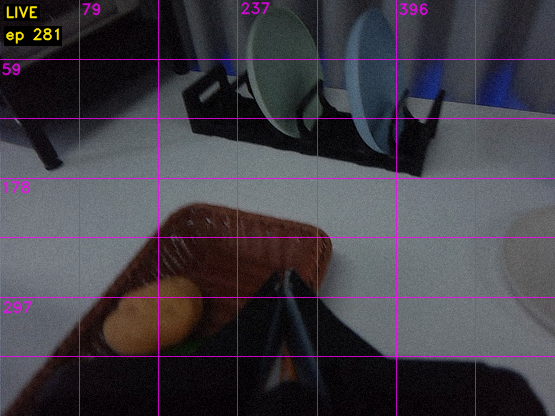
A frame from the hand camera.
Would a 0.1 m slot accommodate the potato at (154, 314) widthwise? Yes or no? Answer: yes
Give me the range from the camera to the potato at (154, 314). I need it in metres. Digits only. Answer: 0.347
